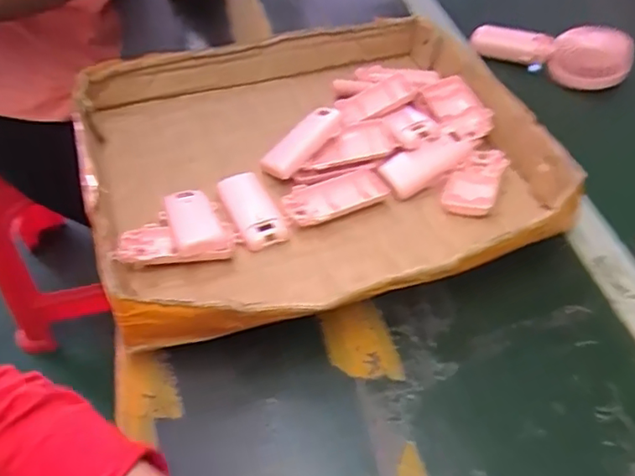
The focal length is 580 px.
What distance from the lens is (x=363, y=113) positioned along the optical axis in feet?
1.96

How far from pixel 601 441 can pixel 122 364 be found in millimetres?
348

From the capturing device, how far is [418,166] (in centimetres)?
55.8

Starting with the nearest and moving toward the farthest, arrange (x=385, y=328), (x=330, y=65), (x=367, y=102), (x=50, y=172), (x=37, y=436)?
1. (x=37, y=436)
2. (x=385, y=328)
3. (x=367, y=102)
4. (x=330, y=65)
5. (x=50, y=172)

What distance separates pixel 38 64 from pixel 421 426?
66.0 centimetres

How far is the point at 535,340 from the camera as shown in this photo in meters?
0.46

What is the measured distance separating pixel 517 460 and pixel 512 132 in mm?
313

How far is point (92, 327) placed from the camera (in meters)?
1.20

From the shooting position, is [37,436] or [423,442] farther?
[423,442]

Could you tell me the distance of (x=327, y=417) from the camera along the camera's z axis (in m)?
0.41

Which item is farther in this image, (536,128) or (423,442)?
(536,128)

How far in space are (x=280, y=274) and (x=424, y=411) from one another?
163mm

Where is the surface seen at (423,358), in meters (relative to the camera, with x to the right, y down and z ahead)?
(0.082, 0.093, 0.442)

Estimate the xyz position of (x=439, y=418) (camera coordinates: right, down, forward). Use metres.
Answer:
(0.088, 0.131, 0.415)

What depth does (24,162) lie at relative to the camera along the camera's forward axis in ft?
2.92

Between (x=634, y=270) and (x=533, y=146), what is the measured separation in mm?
143

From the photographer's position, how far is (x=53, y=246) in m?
1.51

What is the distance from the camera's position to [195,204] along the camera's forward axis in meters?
0.53

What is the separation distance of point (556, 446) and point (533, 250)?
0.17 meters

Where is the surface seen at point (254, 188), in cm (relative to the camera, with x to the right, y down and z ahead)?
(-5.9, -4.6, 54.8)

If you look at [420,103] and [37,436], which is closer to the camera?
[37,436]

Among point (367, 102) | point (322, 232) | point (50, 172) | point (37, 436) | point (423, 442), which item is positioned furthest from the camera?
point (50, 172)

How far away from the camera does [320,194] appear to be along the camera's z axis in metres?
0.54
